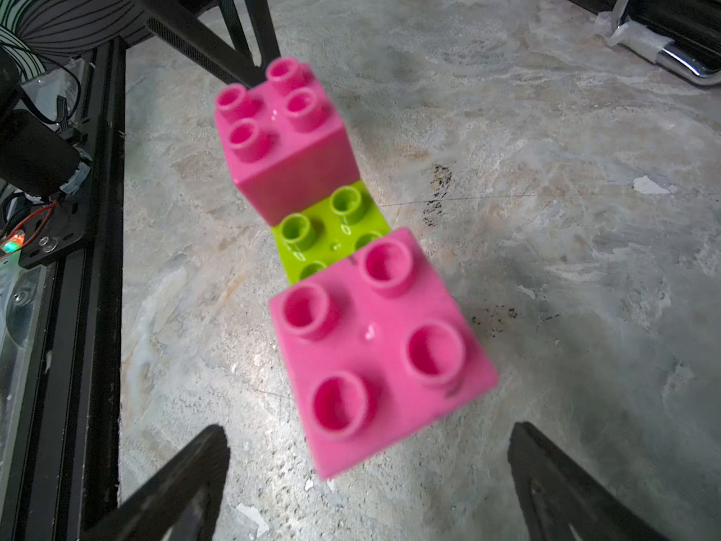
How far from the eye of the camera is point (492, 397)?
0.571ft

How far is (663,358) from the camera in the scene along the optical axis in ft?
0.55

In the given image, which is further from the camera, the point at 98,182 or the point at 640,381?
the point at 98,182

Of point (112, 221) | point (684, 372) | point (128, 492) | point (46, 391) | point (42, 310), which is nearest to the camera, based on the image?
point (684, 372)

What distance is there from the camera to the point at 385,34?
35.1cm

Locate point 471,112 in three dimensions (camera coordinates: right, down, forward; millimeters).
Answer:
(100, -132, 270)

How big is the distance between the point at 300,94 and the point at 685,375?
0.23 meters

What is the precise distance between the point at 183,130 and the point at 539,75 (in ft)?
1.22

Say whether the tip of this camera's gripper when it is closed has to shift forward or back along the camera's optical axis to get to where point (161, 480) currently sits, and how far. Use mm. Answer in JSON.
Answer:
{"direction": "back", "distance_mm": 22}

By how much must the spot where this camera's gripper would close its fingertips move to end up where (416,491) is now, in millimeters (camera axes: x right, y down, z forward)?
(28, 60, 67)

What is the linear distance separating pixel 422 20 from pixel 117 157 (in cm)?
39.4

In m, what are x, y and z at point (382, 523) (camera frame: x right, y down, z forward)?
(0.012, 0.123, 0.160)

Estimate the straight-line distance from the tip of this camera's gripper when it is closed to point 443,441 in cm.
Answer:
9.5

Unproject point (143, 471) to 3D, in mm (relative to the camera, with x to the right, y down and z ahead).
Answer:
(-135, 116, 192)

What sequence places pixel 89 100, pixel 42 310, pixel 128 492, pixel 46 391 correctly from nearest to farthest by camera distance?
pixel 128 492, pixel 46 391, pixel 42 310, pixel 89 100

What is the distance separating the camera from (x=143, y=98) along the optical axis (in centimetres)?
39.8

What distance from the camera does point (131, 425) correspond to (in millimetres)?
207

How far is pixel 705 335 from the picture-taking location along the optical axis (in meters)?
0.17

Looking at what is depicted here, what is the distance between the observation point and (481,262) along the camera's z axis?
0.689ft

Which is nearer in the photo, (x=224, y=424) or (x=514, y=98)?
(x=224, y=424)

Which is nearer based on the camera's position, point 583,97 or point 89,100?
point 583,97

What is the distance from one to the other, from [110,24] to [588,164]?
0.73 metres

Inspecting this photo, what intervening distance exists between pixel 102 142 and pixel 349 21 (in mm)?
335

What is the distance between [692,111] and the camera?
9.00 inches

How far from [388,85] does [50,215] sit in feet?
1.22

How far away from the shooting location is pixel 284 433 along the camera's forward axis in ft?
0.61

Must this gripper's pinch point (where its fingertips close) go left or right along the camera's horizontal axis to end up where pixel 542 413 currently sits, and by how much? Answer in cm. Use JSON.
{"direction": "right", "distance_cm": 9.8}
